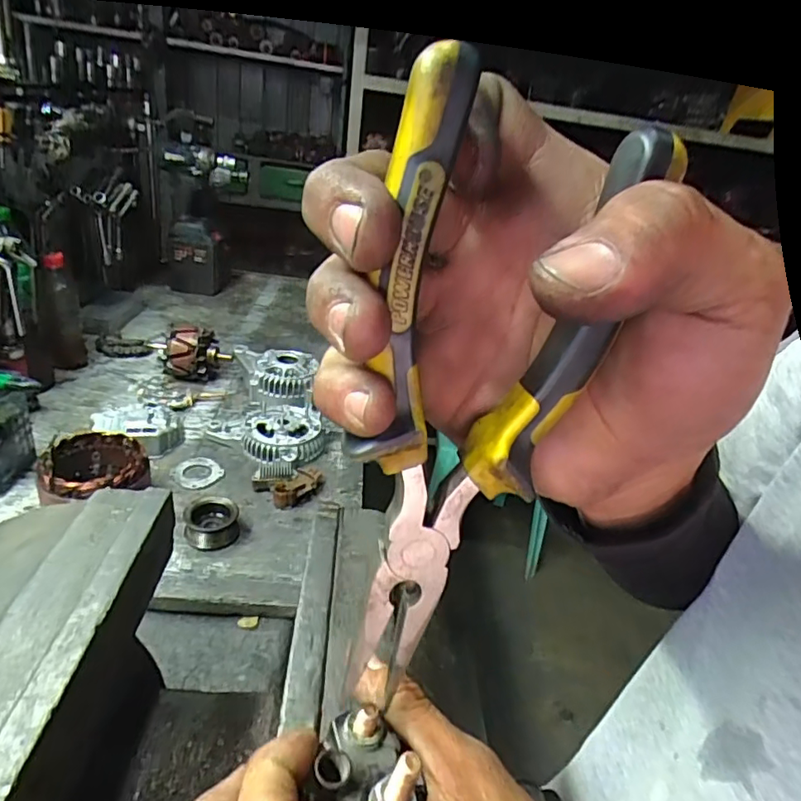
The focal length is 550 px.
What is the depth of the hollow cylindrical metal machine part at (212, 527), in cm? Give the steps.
Edge pixels: (184, 524), (240, 524)
Real size parallel to the image plane ~ 6.5 cm
Size in pixels = 240 - 184 = 56 px
Distance from the camera = focal length * real size / size in pixels = 550 * 6.5 / 56 = 63.8 cm
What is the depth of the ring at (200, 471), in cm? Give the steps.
Edge pixels: (170, 473), (224, 473)
Real size parallel to the image plane ~ 7.2 cm
Size in pixels = 224 - 170 = 54 px
Distance from the camera = focal length * real size / size in pixels = 550 * 7.2 / 54 = 73.3 cm
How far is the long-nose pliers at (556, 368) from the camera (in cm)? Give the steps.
Edge pixels: (626, 138), (392, 679)
Real size parallel to the image plane ~ 16.6 cm
Size in pixels = sqrt((626 - 392)**2 + (679 - 138)**2) = 589 px
Distance from the camera = focal length * real size / size in pixels = 550 * 16.6 / 589 = 15.5 cm
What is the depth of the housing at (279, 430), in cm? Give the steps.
Edge pixels: (242, 434), (327, 434)
Real size parallel to the image plane ~ 12.5 cm
Size in pixels = 327 - 242 = 85 px
Distance from the camera = focal length * real size / size in pixels = 550 * 12.5 / 85 = 80.9 cm
